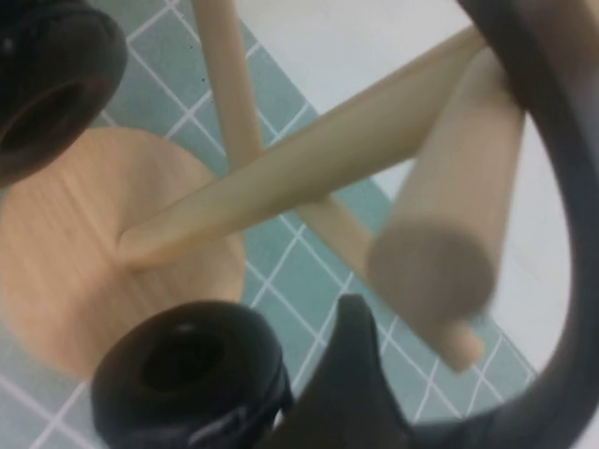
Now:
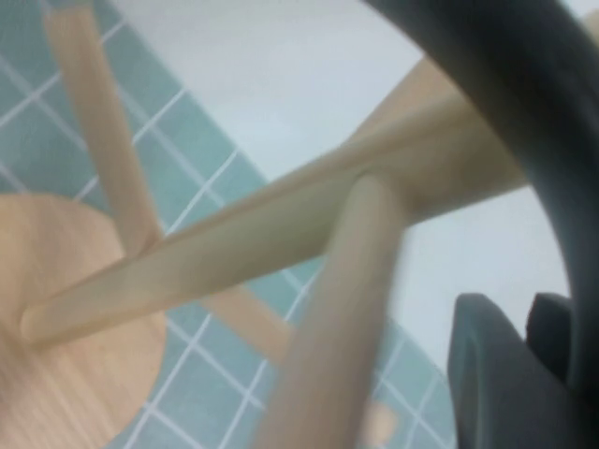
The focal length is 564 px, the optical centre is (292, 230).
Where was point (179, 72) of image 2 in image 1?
[255, 26]
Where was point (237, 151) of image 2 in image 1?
[307, 104]
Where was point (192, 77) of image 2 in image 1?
[268, 30]
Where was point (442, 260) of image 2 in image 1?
[514, 211]
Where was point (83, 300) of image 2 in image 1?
[184, 213]
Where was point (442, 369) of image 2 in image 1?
[505, 333]
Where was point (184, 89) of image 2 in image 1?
[260, 42]
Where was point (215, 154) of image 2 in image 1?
[288, 107]
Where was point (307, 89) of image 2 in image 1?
[383, 36]
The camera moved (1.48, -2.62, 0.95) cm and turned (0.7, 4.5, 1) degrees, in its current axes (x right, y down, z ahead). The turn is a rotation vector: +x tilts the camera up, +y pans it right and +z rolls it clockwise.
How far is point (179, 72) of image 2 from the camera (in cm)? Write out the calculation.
In image 1: (255, 26)
Lens distortion: small
With the camera's turn undone = (255, 26) rotated by (-0.7, -4.5, -1) degrees = (207, 33)
Parallax in y = 33 − 72 = -39 px
Pixels from centre = 33 − 230 = -197 px
Depth = (focal length × move down − pixels from centre × move ahead) ÷ parallax = (564 × (-2.62) − (-197) × 0.95) ÷ (-39) = (-1477.68 − (-187.15)) ÷ (-39) = -1290.53 ÷ (-39) = 33.1 cm
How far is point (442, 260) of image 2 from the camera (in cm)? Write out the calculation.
In image 1: (514, 211)
Lens distortion: small
With the camera's turn undone = (514, 211) rotated by (-0.7, -4.5, -1) degrees = (464, 215)
Parallax in y = 215 − 260 = -45 px
Pixels from centre = 215 − 230 = -15 px
Depth = (focal length × move down − pixels from centre × move ahead) ÷ parallax = (564 × (-2.62) − (-15) × 0.95) ÷ (-45) = (-1477.68 − (-14.25)) ÷ (-45) = -1463.43 ÷ (-45) = 32.5 cm
